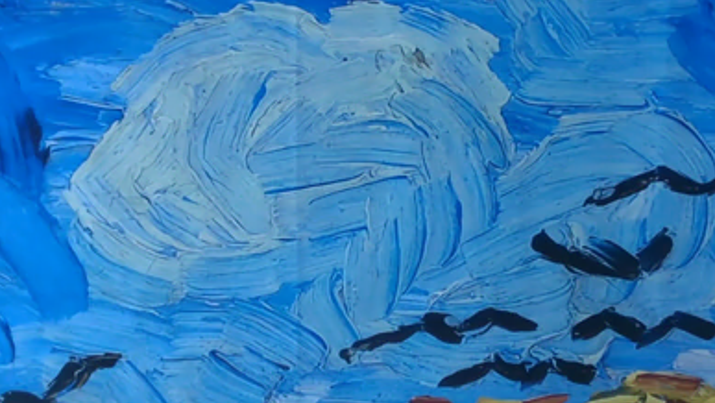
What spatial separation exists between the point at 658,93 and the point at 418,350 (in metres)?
0.180

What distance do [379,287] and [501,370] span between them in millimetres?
76

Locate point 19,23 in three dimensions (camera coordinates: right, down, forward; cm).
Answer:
(-17.0, -9.0, 42.7)

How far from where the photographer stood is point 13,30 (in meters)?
0.427

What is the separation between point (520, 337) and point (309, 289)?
0.111m

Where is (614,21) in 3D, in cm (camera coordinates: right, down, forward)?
(13.1, -9.2, 42.4)

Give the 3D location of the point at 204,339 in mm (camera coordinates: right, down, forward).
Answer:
(-78, 70, 426)

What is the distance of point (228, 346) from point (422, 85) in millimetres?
166

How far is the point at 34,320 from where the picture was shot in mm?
428

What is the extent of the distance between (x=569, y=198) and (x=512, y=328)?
0.238 ft

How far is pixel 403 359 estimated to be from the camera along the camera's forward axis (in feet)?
1.396

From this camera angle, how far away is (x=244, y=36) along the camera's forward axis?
1.398 feet

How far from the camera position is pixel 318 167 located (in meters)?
0.426

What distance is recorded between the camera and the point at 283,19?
0.426 meters

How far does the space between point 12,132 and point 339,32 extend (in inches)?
6.78

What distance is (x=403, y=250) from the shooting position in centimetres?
42.6

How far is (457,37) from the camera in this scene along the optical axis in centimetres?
42.5

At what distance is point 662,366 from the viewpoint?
42.4 cm
